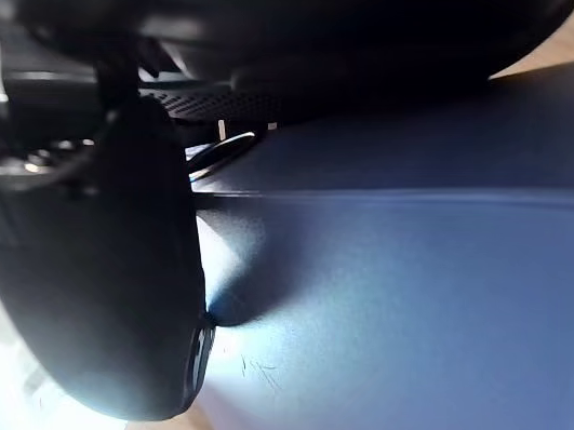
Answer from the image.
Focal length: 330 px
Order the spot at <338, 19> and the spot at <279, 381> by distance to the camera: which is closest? The spot at <338, 19>.
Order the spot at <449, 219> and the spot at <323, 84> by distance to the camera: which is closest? The spot at <449, 219>.
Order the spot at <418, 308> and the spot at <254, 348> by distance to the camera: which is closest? The spot at <418, 308>.
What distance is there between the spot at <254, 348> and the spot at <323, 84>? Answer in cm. 5.8 cm.
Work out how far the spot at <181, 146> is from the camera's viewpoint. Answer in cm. 5.5 cm.
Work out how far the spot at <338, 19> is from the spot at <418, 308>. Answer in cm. 4.3 cm.
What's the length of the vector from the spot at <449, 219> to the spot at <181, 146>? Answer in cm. 4.2 cm.
